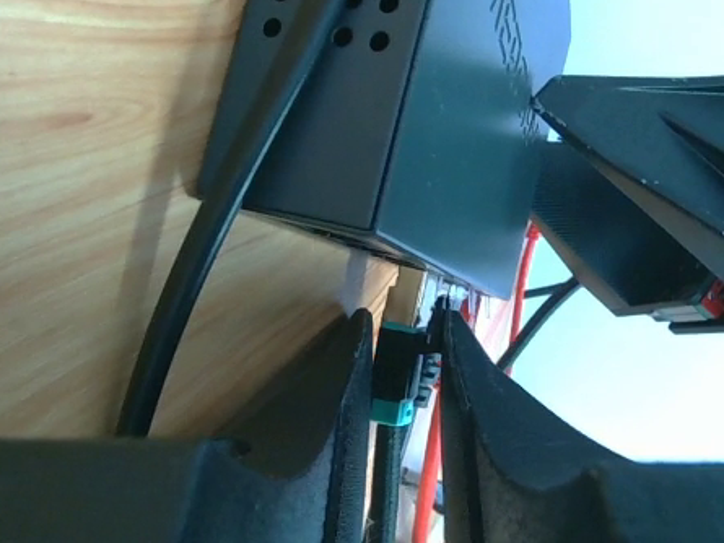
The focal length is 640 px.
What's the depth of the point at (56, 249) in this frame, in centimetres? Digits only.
6.6

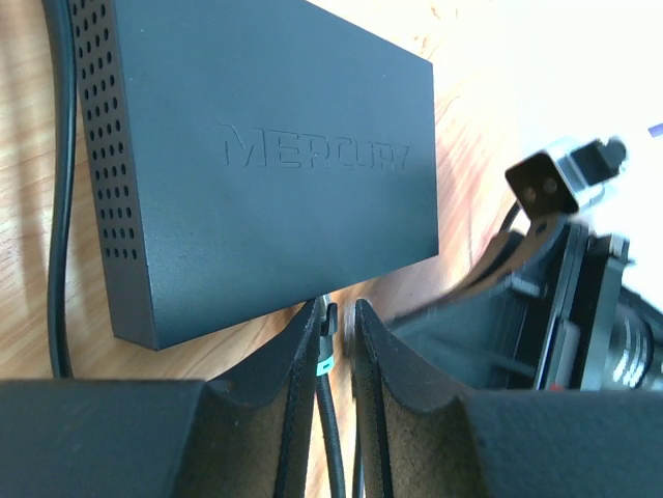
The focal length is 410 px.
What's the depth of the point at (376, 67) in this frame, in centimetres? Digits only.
16.1

